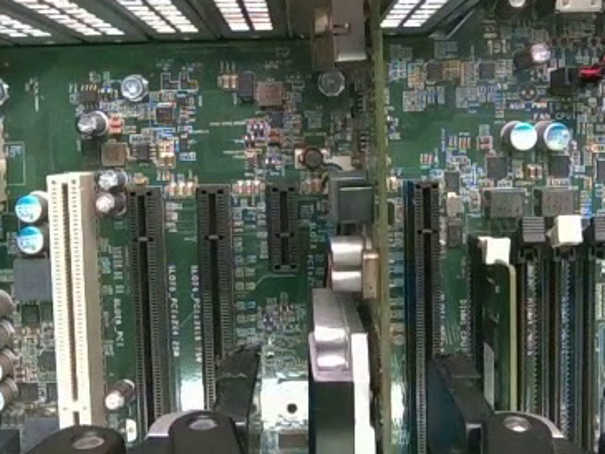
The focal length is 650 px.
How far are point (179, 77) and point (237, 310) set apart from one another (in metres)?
0.072

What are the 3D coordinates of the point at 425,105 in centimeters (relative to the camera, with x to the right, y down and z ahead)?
(3.7, -3.6, 19.2)

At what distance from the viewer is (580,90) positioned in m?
0.191

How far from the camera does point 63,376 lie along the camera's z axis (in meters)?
0.189

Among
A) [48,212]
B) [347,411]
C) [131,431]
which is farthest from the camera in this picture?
[131,431]

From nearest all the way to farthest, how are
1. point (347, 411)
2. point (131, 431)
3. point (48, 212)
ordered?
1. point (347, 411)
2. point (48, 212)
3. point (131, 431)

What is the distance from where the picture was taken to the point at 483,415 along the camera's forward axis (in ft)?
0.387

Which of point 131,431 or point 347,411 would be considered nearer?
point 347,411

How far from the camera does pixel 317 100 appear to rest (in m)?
0.192

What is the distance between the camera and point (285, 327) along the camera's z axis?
200 mm

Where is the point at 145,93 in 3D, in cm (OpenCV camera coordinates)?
(-4.7, -4.0, 19.1)

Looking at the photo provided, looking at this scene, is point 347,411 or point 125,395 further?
point 125,395

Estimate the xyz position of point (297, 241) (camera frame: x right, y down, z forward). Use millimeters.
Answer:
(-1, 4, 194)

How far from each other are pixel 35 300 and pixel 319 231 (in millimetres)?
87

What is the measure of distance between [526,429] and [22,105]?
0.529 feet

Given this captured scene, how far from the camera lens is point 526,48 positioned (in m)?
0.182

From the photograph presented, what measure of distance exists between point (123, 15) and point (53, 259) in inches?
2.90

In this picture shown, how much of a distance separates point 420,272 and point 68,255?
0.101 meters

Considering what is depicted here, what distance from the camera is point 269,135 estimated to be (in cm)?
19.3

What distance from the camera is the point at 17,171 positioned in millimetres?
194

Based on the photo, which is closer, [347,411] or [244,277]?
[347,411]

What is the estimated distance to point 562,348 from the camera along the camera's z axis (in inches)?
7.87

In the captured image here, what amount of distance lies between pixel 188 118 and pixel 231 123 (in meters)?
0.013
